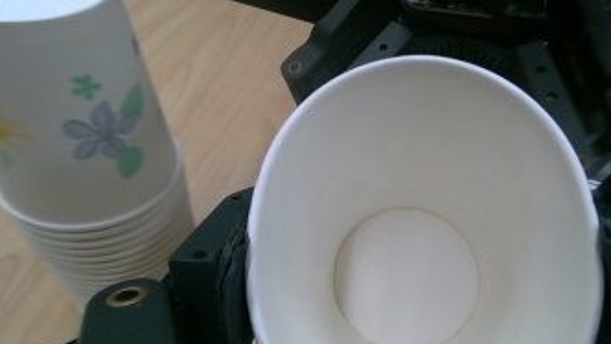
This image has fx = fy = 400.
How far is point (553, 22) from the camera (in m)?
0.13
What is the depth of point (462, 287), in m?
0.13
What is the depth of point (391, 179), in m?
0.12
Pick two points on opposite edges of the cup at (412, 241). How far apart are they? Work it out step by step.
Physical size ≈ 7.0 cm
Edges: (251, 241), (595, 241)
Size in the image = 595 - 251 = 344 px
